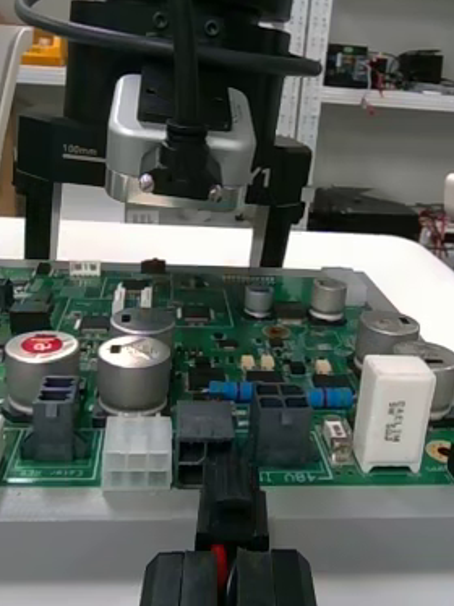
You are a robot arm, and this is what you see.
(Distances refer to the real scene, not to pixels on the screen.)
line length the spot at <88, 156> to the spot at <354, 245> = 25.6 inches
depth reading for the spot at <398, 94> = 94.1 inches
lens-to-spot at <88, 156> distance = 9.0 inches
